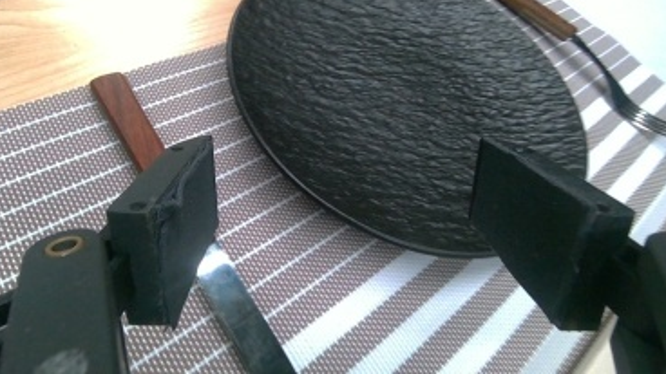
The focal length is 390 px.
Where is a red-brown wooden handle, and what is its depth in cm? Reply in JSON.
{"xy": [111, 87], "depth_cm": 18.3}
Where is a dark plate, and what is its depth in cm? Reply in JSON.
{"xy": [384, 71], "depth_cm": 23.2}
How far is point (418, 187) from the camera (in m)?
0.192
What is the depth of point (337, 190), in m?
0.171
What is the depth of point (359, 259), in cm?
17.9
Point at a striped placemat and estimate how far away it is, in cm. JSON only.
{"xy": [375, 308], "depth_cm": 16.9}
